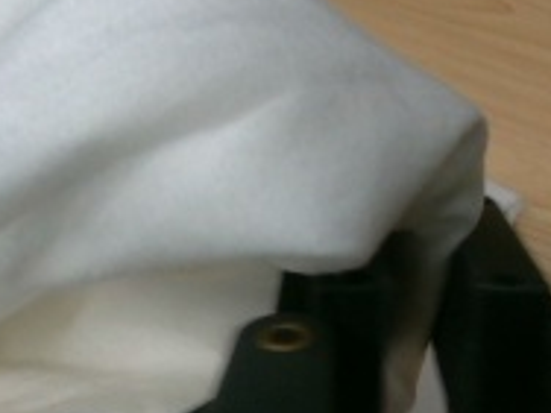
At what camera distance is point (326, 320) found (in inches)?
2.99

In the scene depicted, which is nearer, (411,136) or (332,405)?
(332,405)

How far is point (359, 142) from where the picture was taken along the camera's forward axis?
8.8 centimetres

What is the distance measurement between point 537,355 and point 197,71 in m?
0.060

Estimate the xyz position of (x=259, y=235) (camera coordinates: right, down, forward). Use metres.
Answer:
(-0.002, 0.004, 0.087)

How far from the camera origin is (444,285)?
8.9 cm

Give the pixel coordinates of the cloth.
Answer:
(13, 121)

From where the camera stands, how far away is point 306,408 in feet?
0.197

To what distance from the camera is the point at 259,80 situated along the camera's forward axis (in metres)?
0.093

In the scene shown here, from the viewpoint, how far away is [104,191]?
0.325 feet

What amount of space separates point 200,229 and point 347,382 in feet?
0.099

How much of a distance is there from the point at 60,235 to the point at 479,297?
0.212 ft

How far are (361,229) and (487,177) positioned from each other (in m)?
0.116

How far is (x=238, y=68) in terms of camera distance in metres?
0.093

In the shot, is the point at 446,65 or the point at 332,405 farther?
the point at 446,65

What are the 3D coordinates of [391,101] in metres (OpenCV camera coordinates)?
(0.017, -0.015, 0.091)

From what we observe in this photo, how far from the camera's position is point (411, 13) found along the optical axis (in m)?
0.237

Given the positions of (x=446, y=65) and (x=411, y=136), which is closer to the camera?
(x=411, y=136)
